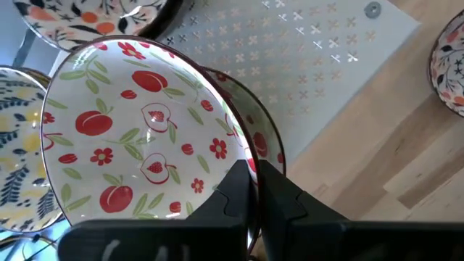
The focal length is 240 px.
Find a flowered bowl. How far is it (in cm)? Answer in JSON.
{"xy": [30, 209], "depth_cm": 18.3}
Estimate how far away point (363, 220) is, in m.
0.318
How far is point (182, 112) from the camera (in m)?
0.139
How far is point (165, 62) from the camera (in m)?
0.110
